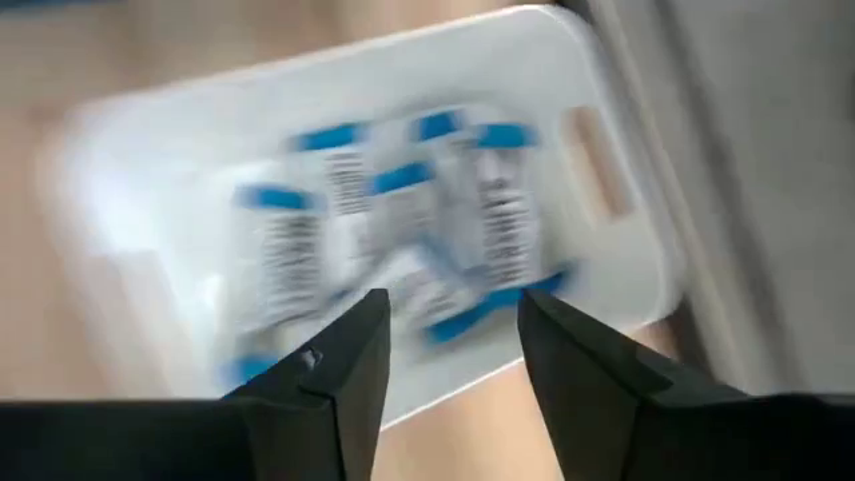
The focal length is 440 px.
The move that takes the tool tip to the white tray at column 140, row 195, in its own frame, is 14 cm to the left, 1 cm up and 9 cm forward.
